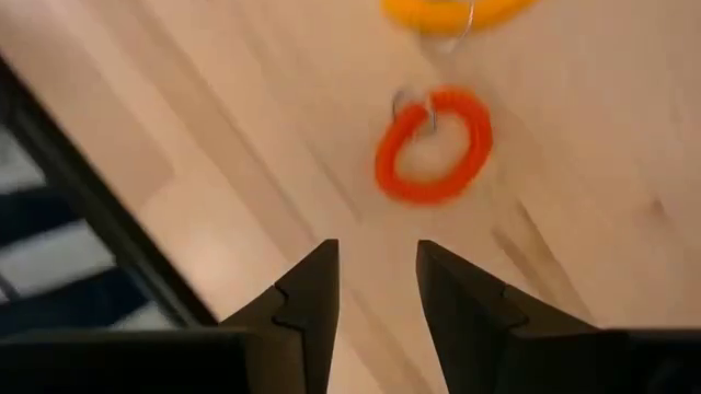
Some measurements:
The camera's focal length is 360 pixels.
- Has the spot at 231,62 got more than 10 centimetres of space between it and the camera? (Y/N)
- Y
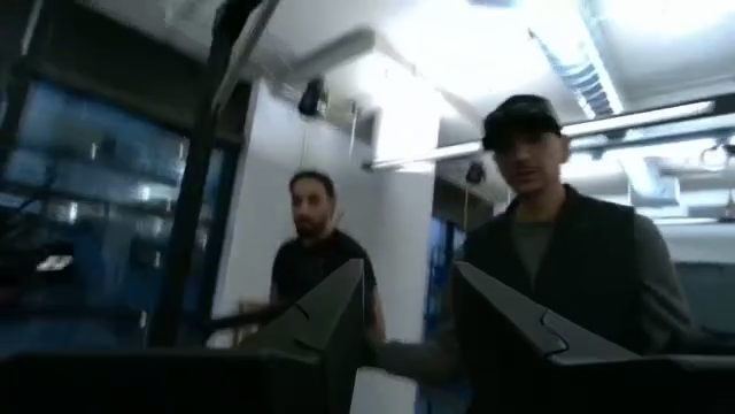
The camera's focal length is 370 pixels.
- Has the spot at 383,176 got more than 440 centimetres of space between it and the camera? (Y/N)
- N
